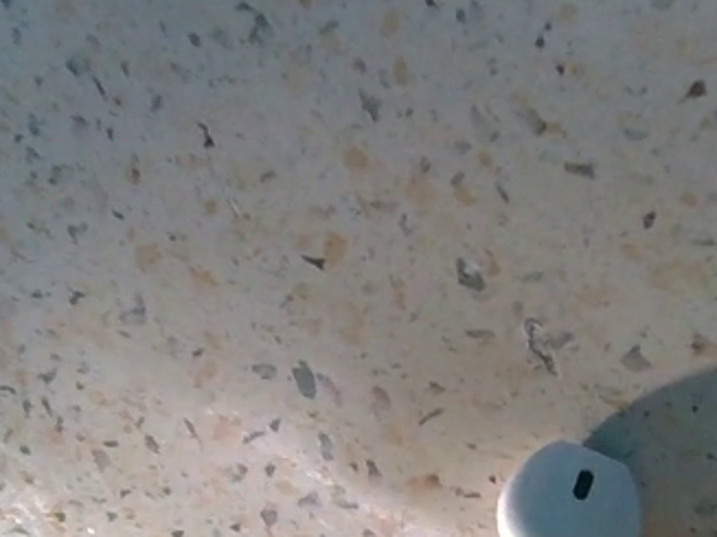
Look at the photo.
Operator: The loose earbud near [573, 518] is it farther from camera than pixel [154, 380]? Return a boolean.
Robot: false
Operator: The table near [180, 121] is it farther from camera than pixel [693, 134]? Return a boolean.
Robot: true
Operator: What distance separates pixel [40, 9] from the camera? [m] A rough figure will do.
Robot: 0.12 metres
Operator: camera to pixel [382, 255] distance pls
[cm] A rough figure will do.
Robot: 11 centimetres
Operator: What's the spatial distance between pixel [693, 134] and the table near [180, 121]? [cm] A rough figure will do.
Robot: 6 centimetres
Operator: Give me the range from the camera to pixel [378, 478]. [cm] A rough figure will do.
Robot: 11 centimetres
